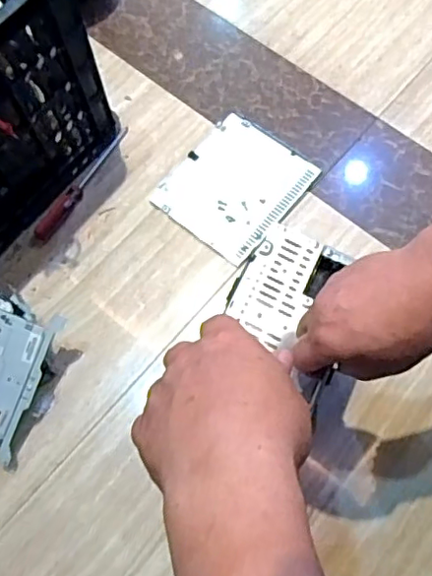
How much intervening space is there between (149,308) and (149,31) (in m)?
0.45

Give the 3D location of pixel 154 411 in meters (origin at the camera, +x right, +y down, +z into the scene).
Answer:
(-0.031, 0.062, 0.304)

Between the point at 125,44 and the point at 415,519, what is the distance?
29.66 inches

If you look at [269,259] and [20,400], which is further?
[20,400]

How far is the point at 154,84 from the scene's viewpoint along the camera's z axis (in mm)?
868

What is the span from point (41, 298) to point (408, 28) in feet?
2.15

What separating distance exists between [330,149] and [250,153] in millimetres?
109

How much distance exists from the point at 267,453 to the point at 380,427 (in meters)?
0.48

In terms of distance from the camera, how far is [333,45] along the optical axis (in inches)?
34.20

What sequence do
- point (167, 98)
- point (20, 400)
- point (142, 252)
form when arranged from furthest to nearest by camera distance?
point (167, 98) → point (142, 252) → point (20, 400)

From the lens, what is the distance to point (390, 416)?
0.69 meters

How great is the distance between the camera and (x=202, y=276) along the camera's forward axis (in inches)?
30.05

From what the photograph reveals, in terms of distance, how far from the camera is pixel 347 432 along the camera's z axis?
0.68m

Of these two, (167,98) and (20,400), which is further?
(167,98)

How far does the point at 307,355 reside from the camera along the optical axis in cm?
42.4

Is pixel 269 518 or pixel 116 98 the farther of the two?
pixel 116 98

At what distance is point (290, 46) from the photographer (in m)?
0.88

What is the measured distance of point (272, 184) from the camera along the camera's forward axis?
2.617ft

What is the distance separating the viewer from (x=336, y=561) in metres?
0.64

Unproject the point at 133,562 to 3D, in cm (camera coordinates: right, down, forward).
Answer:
(-9.0, 29.9, 65.8)

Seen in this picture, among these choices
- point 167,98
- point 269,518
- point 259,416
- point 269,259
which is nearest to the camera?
point 269,518

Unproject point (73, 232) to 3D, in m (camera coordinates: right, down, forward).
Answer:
(-0.189, -0.073, 0.794)

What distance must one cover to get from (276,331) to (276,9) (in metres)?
0.60
